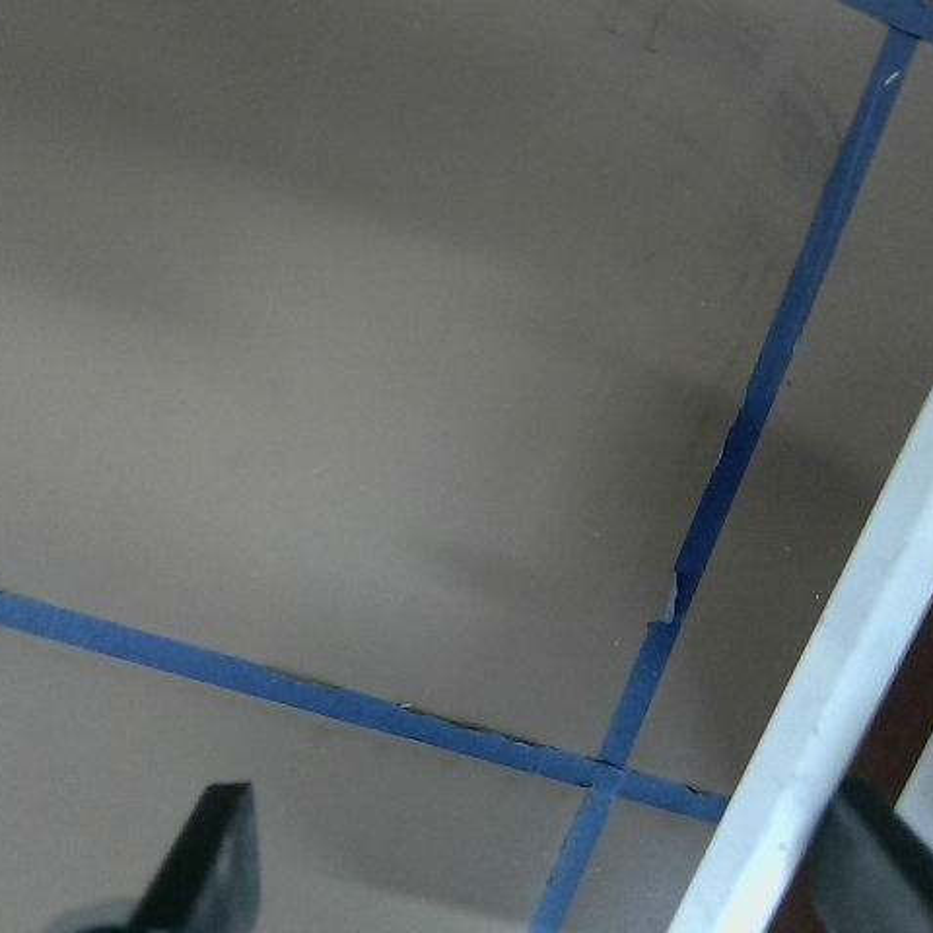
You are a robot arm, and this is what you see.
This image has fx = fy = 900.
**Question:** how much to move the arm left or right and up or down so it lines up with the handle near <879, 642>
Report lengths in centimetres. A rough figure will do.
**Answer:** 5 cm to the right / 3 cm up

**Question:** What distance is the handle near <879, 642> from the camera at in centimetres? A rough figure will do.
**Answer:** 14 cm

